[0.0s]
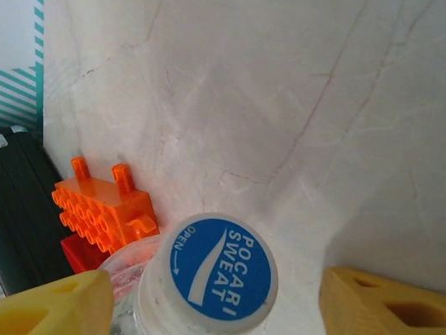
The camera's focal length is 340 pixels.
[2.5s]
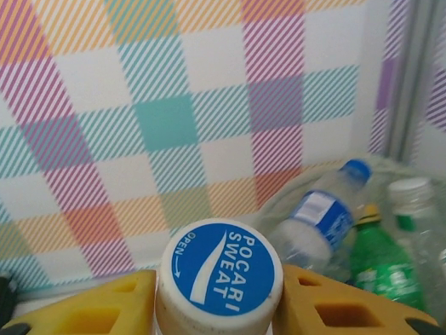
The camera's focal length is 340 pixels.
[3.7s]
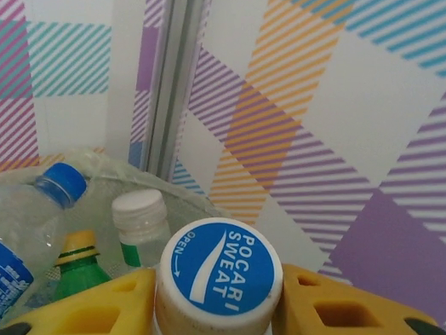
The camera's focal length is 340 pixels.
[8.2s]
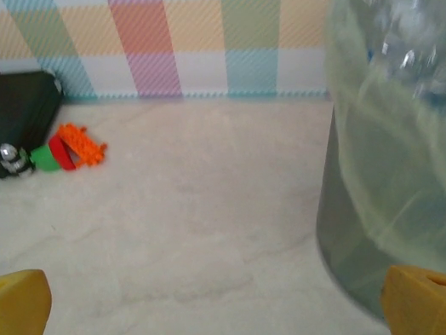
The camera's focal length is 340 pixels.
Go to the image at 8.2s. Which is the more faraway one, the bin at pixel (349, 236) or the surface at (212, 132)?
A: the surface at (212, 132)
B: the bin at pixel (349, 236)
A: the surface at (212, 132)
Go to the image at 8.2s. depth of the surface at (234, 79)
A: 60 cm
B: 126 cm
A: 60 cm
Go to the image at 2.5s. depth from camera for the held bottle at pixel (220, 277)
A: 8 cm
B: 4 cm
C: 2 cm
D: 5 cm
A: 8 cm
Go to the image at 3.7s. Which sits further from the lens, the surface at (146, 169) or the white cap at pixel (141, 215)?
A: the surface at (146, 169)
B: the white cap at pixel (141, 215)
A: the surface at (146, 169)
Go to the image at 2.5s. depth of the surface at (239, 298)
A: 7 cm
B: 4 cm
A: 7 cm
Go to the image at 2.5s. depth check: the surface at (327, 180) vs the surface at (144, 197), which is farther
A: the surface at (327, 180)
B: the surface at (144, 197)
B: the surface at (144, 197)
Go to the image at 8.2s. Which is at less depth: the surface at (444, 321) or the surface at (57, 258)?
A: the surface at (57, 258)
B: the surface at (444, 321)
B: the surface at (444, 321)
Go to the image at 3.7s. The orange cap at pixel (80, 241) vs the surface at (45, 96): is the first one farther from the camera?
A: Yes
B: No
B: No
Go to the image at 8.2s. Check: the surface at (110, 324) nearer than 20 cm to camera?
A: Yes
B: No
B: No
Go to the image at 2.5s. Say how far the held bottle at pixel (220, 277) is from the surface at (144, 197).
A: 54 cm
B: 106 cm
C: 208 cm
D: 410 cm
A: 54 cm
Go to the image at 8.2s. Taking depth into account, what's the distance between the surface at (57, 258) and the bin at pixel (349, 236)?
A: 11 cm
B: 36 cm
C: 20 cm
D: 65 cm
B: 36 cm
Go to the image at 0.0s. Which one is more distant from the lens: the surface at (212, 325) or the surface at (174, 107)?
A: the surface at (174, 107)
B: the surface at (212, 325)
A: the surface at (174, 107)
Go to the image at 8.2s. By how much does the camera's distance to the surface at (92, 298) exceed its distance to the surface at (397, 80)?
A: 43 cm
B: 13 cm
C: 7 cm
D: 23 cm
D: 23 cm
